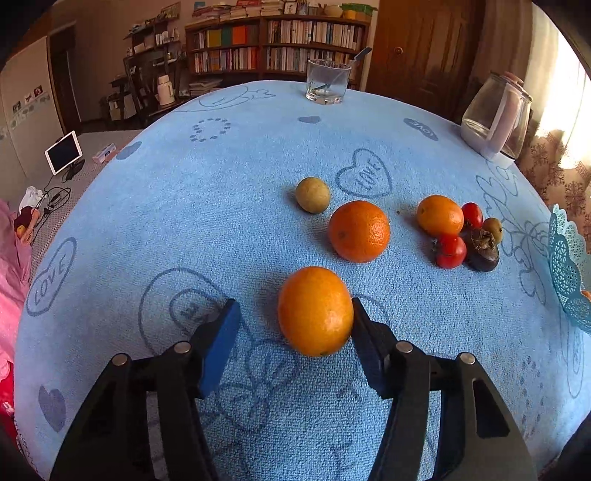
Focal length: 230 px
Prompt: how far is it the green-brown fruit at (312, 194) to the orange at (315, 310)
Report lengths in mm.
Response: 91 millimeters

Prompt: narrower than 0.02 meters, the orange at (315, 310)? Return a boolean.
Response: false

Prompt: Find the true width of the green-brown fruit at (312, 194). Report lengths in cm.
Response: 2.8 centimeters

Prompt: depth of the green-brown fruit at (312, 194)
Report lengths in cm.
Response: 15.9 centimeters

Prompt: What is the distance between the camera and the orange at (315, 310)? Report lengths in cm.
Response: 9.3 centimeters

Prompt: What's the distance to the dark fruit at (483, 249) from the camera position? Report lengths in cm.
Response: 13.9 centimeters

